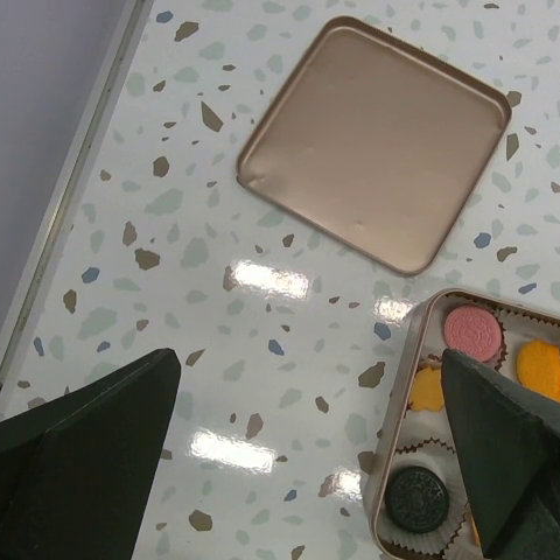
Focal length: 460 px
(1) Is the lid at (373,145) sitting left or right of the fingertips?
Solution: Right.
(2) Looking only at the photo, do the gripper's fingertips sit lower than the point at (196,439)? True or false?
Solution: False.
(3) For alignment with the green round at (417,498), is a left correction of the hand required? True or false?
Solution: False.
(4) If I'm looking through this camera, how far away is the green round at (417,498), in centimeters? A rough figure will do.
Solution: 33 cm.
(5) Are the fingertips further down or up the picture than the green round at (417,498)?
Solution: Up.
